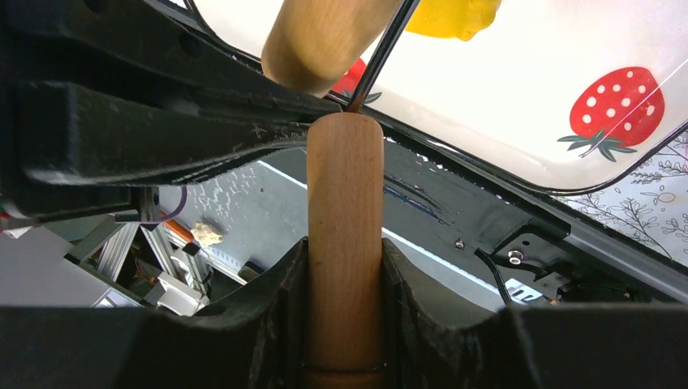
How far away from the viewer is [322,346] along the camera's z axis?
0.108 metres

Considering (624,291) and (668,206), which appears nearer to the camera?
(668,206)

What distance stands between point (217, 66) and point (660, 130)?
0.255 meters

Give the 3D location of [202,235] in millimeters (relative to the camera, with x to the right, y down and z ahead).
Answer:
(-252, 64, 610)

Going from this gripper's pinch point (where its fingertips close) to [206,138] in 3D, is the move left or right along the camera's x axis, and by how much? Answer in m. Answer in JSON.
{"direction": "left", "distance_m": 0.046}

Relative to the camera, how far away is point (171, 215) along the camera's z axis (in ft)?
2.099

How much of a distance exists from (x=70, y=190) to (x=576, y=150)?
11.11 inches

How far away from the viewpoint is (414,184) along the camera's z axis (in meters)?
0.338

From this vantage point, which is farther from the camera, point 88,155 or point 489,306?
point 489,306

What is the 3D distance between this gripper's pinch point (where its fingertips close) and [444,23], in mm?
157

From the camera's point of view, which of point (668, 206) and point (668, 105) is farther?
point (668, 206)

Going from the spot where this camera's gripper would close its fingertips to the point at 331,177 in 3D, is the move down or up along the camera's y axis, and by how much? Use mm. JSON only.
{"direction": "up", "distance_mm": 25}

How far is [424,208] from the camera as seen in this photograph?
353 mm

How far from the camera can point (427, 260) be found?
0.410 m

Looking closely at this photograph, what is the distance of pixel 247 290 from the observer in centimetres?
8.8

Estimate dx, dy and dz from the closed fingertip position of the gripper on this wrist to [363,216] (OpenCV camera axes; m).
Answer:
(0.006, -0.012, -0.032)

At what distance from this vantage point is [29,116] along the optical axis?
75 millimetres

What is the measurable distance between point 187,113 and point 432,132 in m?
0.213

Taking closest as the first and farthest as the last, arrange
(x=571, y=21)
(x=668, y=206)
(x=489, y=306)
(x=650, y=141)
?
(x=571, y=21), (x=650, y=141), (x=668, y=206), (x=489, y=306)

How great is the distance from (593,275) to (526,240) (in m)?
0.063

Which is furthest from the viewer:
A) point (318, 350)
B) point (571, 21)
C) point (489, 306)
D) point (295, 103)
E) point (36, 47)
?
point (489, 306)

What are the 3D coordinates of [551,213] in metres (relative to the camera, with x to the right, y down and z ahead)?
(0.172, 0.012, 0.293)

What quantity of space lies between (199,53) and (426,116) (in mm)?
200

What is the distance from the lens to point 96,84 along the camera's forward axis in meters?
0.094

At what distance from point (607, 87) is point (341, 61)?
17.0cm

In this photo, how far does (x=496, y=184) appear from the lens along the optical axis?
29.8 cm

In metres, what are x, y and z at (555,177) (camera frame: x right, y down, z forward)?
(0.160, -0.016, 0.268)
